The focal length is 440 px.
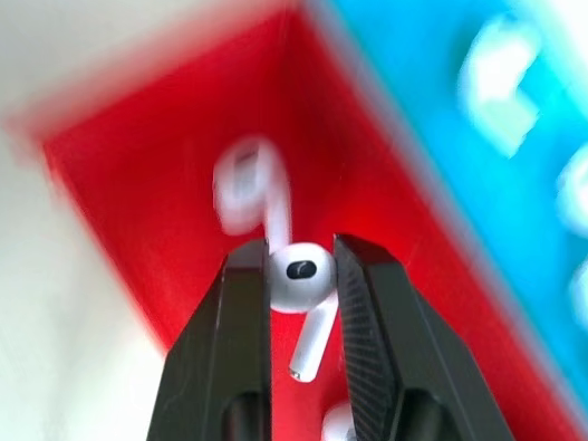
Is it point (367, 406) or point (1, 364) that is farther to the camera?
point (1, 364)

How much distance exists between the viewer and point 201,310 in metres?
0.071

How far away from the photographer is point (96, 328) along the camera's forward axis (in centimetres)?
12.4

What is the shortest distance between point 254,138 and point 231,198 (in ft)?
0.064

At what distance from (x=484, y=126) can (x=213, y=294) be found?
0.385 ft

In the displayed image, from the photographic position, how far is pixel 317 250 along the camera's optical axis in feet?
0.326

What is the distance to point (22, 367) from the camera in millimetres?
124

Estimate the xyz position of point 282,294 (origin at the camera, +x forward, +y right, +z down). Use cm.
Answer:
(9.5, -0.2, 1.6)

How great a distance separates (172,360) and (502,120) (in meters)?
0.136

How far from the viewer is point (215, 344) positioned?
64 millimetres

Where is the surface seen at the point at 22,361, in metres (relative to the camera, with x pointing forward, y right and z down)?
(0.124, -0.078, 0.040)

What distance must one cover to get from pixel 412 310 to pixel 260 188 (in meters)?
0.068

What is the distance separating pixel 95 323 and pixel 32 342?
19 mm

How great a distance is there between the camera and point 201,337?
67 millimetres

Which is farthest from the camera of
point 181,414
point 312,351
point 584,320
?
point 584,320

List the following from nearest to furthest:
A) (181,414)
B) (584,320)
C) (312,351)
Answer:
(181,414) < (312,351) < (584,320)

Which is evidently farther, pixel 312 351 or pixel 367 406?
pixel 312 351

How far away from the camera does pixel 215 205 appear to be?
0.126m

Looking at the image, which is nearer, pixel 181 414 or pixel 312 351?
pixel 181 414

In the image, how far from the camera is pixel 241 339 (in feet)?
0.213

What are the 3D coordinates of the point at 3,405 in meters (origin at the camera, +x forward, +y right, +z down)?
(0.123, -0.083, 0.053)

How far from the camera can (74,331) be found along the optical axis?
12.4 centimetres
